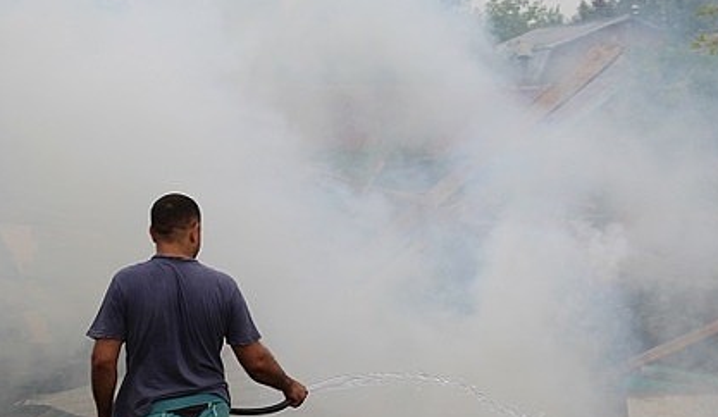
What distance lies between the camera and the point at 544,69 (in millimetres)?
16454

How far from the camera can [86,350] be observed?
15004 millimetres

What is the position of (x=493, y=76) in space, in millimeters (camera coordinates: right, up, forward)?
(1172, 1155, 14631)

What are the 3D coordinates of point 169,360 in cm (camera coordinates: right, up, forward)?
(-79, -63, 678)

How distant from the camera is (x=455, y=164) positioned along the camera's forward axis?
558 inches

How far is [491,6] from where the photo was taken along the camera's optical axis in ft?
122

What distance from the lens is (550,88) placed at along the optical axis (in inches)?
578

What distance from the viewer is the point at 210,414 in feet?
22.4

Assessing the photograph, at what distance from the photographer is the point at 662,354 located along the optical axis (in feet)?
48.6

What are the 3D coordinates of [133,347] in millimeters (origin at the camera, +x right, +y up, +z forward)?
(-945, -582, 6830)

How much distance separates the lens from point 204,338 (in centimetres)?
686

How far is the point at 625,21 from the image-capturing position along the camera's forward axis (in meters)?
22.4
